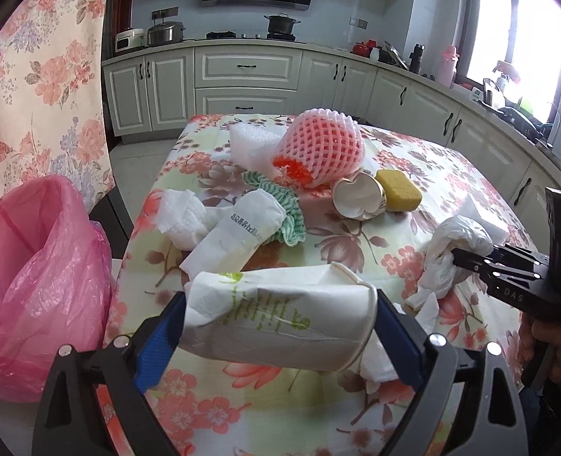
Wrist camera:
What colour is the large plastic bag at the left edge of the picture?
Bright pink
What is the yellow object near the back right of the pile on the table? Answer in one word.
Sponge
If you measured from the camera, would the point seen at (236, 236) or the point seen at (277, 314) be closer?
The point seen at (277, 314).
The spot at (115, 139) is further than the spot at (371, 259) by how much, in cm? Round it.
About 132 cm.
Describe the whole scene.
A table with a floral-patterned covering holds a scattered pile of items, including crumpled white pieces, a can, a sponge and a large pale object held between dark gripper fingers in front. Another black gripper reaches in from the right, holding something white and crumpled. Behind the table is a kitchen with pale cabinets, pots on the counter and a bright window, and a large plastic bag sits on the left.
